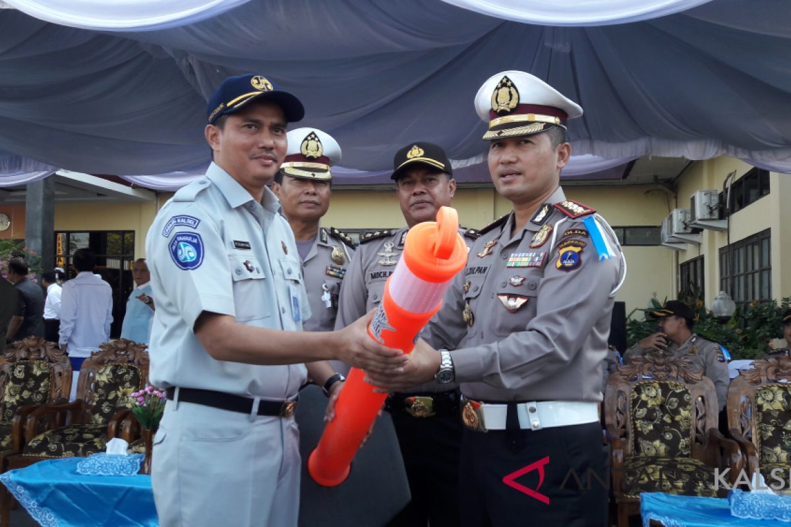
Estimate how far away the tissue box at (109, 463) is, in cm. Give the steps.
Opposite edges: (77, 463), (142, 465)
Real span: about 28.8 cm
Apparent span = sqrt((142 - 77)^2 + (465 - 463)^2) = 65 px
Focal length: about 680 px
Distance = focal length * real span / apparent span = 680 * 28.8 / 65 = 301.3 cm
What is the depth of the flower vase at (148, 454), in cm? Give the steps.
Opposite edges: (149, 429), (148, 474)
Real span: about 22.2 cm
Apparent span = sqrt((149 - 148)^2 + (474 - 429)^2) = 45 px
Distance = focal length * real span / apparent span = 680 * 22.2 / 45 = 335.5 cm
